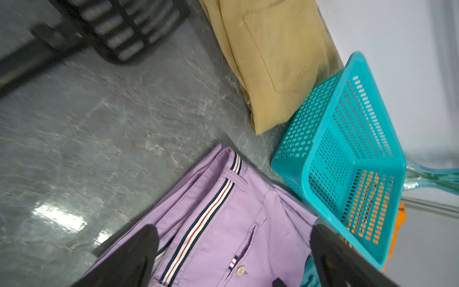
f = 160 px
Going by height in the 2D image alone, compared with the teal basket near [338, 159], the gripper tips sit lower.
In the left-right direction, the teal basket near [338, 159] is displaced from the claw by 29.2 cm right.
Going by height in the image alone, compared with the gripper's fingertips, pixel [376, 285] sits lower.
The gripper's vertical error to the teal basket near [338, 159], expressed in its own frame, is 14.8 cm down.
